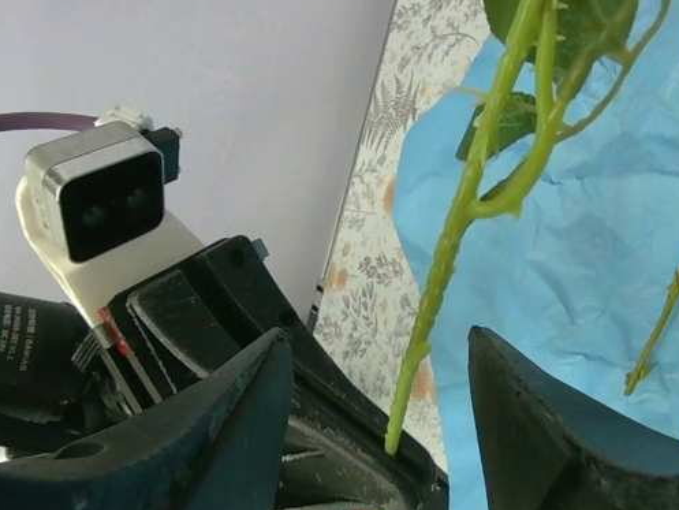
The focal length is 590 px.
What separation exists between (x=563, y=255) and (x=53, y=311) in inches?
12.87

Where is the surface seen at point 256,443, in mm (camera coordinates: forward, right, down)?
(108, -15, 34)

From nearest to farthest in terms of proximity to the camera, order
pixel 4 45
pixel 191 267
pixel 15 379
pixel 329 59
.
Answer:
pixel 191 267
pixel 15 379
pixel 4 45
pixel 329 59

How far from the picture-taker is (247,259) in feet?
0.791

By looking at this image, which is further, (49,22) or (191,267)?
(49,22)

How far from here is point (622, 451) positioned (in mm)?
69

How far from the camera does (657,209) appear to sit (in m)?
0.358

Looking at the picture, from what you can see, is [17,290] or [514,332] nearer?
[514,332]

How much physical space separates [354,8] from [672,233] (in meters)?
0.625

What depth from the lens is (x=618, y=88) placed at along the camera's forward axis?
0.405 m

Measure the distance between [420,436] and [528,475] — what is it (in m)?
0.484

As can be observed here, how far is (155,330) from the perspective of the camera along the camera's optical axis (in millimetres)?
214

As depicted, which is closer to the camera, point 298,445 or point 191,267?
point 298,445

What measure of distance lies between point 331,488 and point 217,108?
2.201ft

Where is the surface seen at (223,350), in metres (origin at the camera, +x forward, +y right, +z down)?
(0.218, -0.042, 0.035)

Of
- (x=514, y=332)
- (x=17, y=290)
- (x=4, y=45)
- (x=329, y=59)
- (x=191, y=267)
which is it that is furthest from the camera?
(x=329, y=59)

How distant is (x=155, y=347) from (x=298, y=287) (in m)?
0.682

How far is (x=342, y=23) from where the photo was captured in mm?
841

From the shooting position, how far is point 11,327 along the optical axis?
0.267 metres

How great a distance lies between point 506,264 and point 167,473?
42.8 centimetres

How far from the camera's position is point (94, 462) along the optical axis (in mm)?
68

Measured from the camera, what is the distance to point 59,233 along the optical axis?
0.220 meters

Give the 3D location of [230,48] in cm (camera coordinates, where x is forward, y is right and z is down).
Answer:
(78.9, -14.1, -26.9)
